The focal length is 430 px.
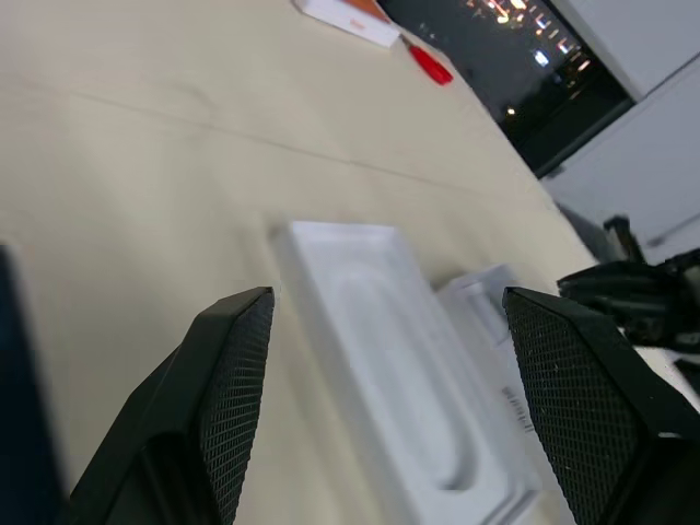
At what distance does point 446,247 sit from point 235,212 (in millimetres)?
193

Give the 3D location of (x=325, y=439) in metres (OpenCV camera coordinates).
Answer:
(-0.011, 0.075, 0.186)

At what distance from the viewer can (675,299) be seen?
221 millimetres

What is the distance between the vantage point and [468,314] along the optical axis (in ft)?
1.029

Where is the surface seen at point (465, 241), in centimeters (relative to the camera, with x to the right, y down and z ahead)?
(10.5, -2.2, 39.7)

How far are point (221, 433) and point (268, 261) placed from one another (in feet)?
0.533

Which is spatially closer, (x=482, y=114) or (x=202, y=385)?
(x=202, y=385)

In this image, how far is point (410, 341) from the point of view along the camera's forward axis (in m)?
0.260

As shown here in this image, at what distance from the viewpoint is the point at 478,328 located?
0.310m

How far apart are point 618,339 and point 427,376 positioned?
186 millimetres

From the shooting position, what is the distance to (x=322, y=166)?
314 millimetres

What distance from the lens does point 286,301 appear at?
0.712 feet

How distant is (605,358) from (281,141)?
0.269 metres

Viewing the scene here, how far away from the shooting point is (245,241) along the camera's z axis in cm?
22.5

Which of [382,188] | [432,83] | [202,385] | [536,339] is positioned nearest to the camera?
[202,385]

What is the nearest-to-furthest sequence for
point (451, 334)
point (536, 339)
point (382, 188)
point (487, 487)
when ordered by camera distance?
point (536, 339) → point (487, 487) → point (451, 334) → point (382, 188)

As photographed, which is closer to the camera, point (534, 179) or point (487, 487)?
point (487, 487)

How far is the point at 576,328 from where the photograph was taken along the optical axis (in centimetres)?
7.5

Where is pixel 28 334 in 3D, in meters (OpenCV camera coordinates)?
(-0.100, 0.021, 0.133)

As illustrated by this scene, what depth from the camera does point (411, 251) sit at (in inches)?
12.66

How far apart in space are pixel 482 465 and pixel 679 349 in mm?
122

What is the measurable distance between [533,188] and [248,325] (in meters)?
0.672
